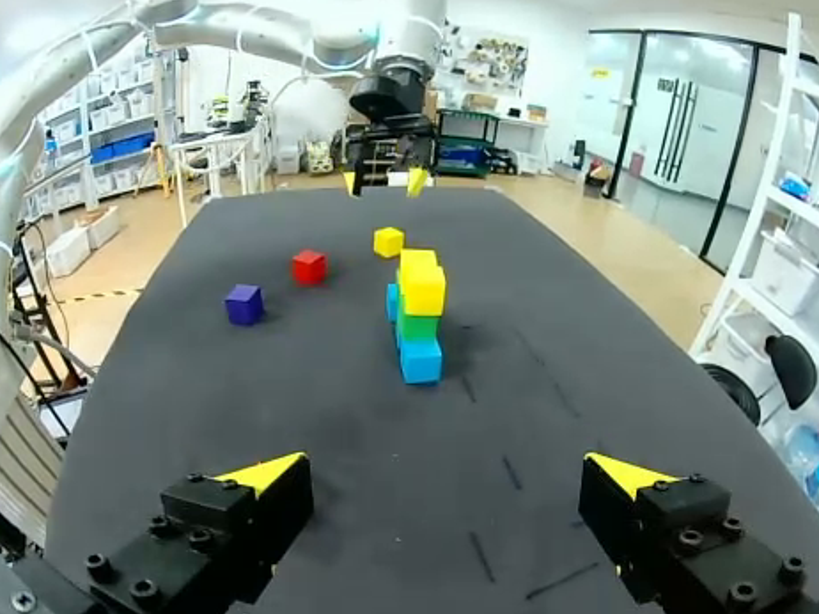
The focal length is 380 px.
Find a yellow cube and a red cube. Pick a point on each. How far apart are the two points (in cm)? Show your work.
Yellow cube: at (422, 286), depth ≈ 29.1 cm
Red cube: at (309, 265), depth ≈ 41.4 cm
Difference across the image ≈ 15.5 cm
Depth difference = 41.4 - 29.1 = 12.3 cm
Total distance = √(difference across the image² + depth difference²) = √(15.5² + 12.3²) = 19.8 cm
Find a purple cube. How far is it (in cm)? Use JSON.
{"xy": [245, 300], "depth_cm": 33.6}
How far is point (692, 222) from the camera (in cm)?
312.7
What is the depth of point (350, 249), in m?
0.514
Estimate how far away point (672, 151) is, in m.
3.171
